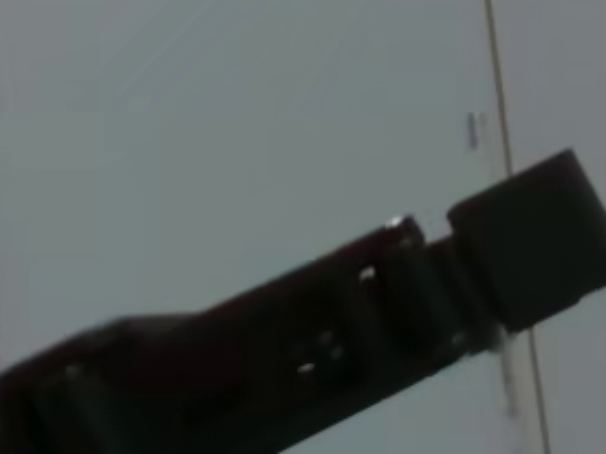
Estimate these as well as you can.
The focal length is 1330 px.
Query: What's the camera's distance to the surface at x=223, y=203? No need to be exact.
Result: 69 cm
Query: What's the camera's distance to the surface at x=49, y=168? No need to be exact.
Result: 81 cm
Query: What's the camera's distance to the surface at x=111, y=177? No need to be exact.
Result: 76 cm
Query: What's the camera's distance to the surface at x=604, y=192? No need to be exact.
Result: 53 cm
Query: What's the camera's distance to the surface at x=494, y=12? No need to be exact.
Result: 58 cm
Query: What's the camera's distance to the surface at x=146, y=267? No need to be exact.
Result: 73 cm
